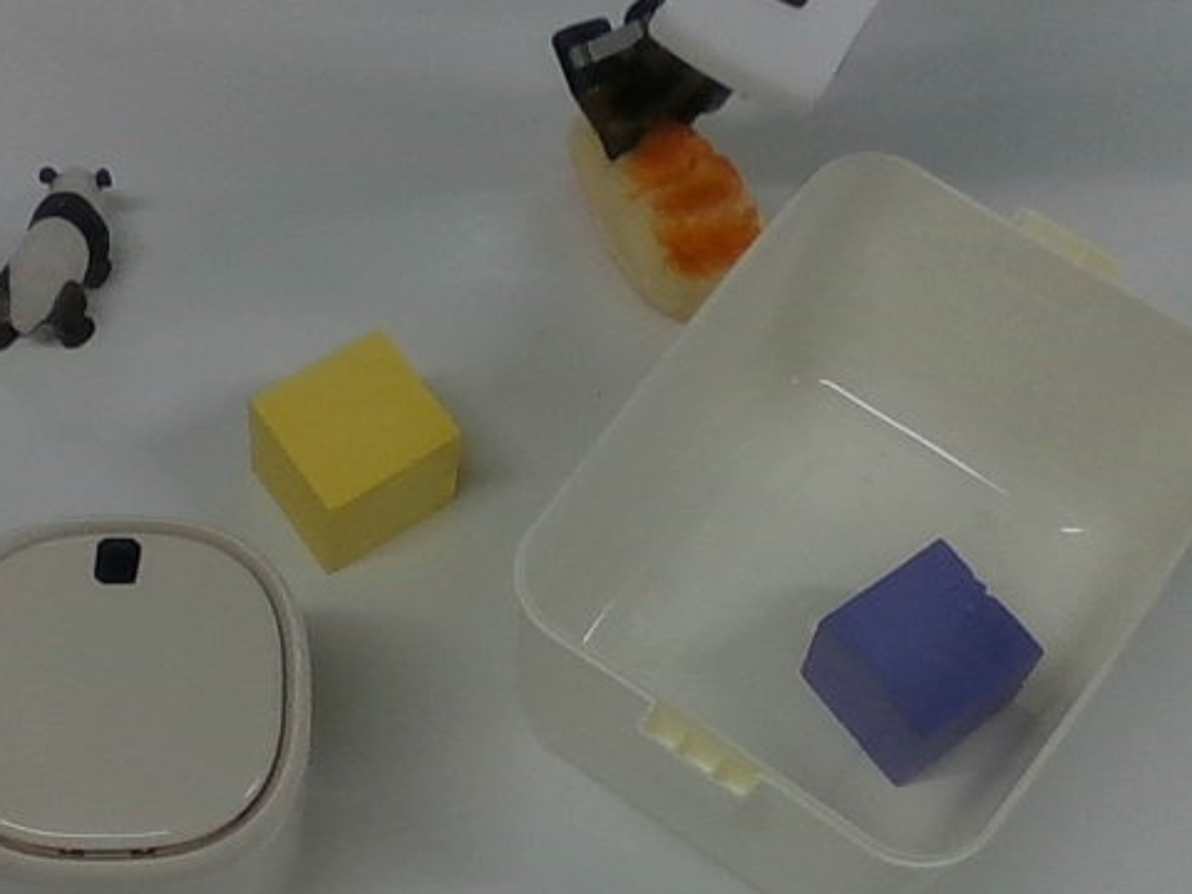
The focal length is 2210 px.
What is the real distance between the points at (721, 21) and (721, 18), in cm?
0.1
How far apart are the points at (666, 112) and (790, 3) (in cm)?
21.0
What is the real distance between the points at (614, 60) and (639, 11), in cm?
2.3
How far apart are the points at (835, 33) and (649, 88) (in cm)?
15.6
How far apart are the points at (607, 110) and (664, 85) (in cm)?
2.6
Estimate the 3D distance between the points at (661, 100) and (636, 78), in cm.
2.9
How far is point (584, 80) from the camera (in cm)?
86.2
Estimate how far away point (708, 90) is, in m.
0.922
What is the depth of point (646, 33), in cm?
85.1
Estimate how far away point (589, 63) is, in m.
0.862
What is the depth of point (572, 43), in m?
0.864
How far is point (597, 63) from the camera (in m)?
0.863
